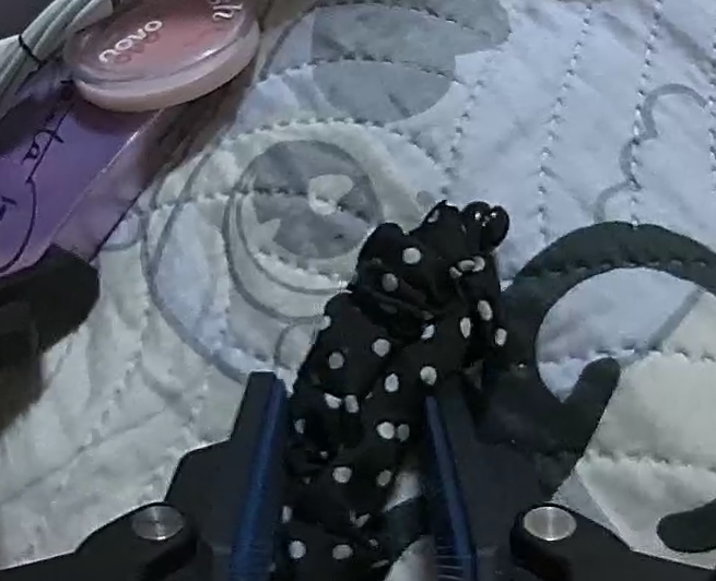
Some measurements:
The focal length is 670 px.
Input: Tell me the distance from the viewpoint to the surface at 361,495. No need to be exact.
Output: It's roughly 113 mm from the lens.
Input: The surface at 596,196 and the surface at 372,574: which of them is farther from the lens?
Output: The surface at 596,196 is more distant.
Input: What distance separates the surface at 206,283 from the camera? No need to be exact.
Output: Roughly 147 mm.
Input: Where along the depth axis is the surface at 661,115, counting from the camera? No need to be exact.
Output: Maybe 139 mm.
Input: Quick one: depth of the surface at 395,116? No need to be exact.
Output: I'd say 153 mm.
